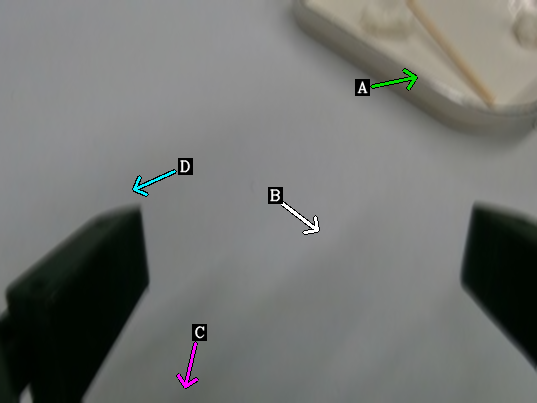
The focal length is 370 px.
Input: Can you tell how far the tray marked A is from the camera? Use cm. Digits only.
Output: 16.7
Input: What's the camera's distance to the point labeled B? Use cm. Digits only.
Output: 14.1
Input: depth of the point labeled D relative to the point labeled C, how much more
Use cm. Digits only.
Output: 3.8
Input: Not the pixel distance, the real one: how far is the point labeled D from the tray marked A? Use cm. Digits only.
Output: 13.4
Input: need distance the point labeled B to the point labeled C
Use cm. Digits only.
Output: 7.0
